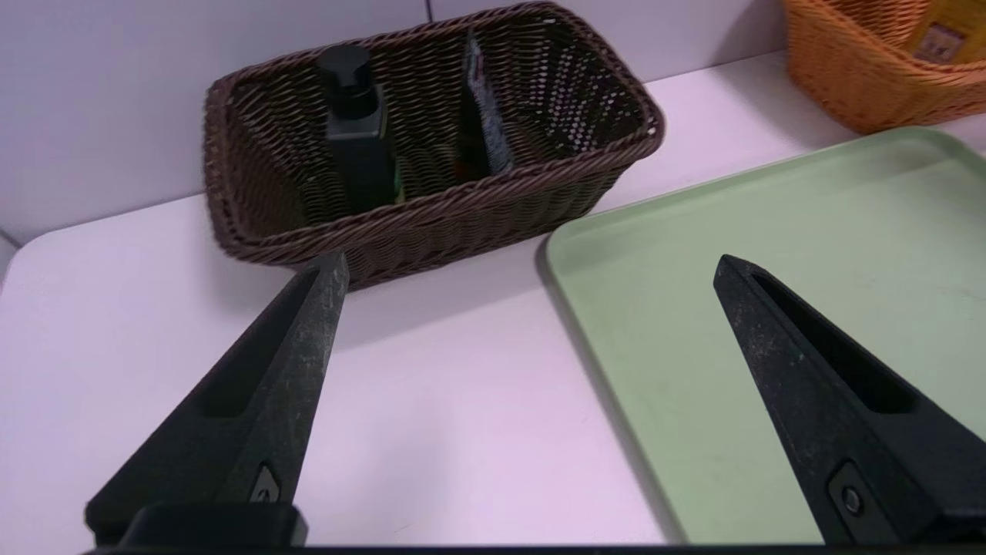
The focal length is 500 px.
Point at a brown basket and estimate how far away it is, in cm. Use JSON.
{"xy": [583, 124], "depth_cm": 40.3}
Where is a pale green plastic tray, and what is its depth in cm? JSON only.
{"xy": [857, 218], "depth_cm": 39.5}
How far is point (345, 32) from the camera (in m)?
0.392
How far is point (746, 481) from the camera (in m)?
0.286
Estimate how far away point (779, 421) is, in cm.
9.7
